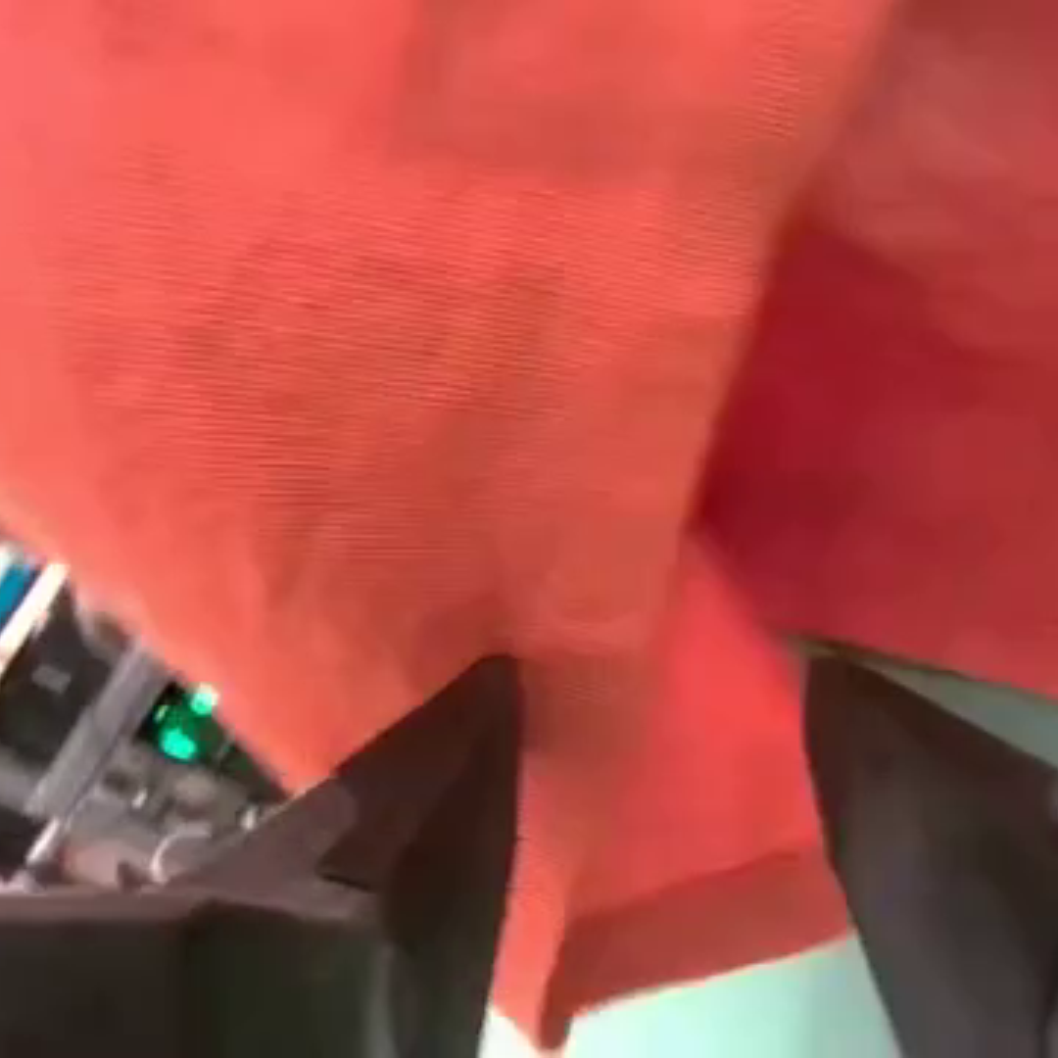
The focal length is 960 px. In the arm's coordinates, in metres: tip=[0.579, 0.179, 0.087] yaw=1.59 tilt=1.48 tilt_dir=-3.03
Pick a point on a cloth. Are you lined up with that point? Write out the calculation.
Cloth: pixel (318, 295)
Going straight down, the gripper lands at: (660, 700)
Gap right in the picture ≈ 0.007 m (measured in the arm's xy plane; from this camera angle, the point appears left of the landing spot)
Gap up in the picture ≈ 0.010 m
Picture right, in the arm's axes = (cos(yaw), sin(yaw)) = (cos(1.59), sin(1.59)) = (-0.019, 1.000)
Picture up, in the arm's axes = (-sin(yaw), cos(yaw)) = (-1.000, -0.019)
Move = gap right * picture right + gap up * picture up = 0.007 * (-0.019, 1.000) + 0.010 * (-1.000, -0.019) = (-0.010, 0.007) m
New position = tip + move = (0.579, 0.179) + (-0.010, 0.007) = (0.569, 0.186) m
Distance to move = sqrt((-0.010)^2 + 0.007^2) = 0.012 m
Lined up (within 0.02 m)? 0.012 < 0.02, so yes
